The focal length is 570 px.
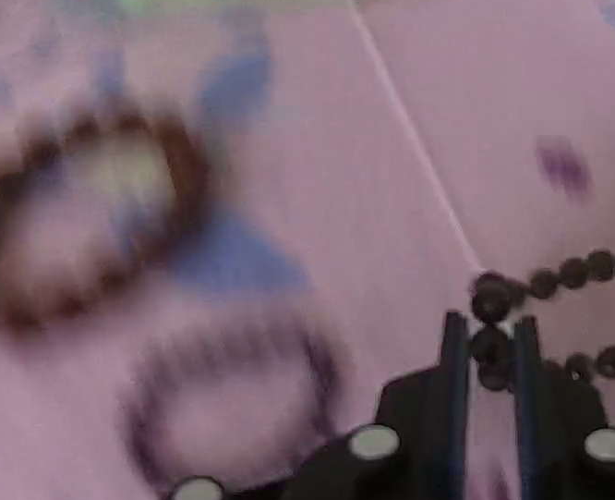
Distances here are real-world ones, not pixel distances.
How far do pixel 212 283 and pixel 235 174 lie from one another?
43mm

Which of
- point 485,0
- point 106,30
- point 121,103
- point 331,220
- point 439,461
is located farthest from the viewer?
point 485,0

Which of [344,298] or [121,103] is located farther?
[121,103]

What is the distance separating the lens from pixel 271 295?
0.178 m

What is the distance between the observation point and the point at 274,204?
0.196 metres

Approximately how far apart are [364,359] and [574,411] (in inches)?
3.61

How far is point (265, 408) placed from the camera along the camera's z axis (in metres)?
0.159

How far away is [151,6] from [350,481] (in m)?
0.243

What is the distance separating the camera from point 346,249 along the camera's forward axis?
0.618 ft

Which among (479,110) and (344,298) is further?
(479,110)

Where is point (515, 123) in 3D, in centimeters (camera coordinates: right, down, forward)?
(8.8, -5.4, 22.7)

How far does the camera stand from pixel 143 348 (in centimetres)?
16.6

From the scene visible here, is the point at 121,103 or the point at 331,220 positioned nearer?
the point at 331,220

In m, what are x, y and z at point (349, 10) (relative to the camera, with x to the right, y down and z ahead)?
(0.016, -0.115, 0.259)

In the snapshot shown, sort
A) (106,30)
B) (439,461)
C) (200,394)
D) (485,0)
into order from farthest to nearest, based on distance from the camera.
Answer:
(485,0) → (106,30) → (200,394) → (439,461)

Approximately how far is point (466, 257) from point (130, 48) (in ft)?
0.552

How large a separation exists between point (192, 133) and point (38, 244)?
2.80 inches

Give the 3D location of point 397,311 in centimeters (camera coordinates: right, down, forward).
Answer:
(2.8, 1.9, 17.7)

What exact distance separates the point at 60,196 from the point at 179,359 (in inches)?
2.96

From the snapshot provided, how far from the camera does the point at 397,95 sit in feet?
0.752

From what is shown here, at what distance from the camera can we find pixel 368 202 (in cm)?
19.9

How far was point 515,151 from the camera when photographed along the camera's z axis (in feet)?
0.714

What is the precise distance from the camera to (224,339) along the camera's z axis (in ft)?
0.556
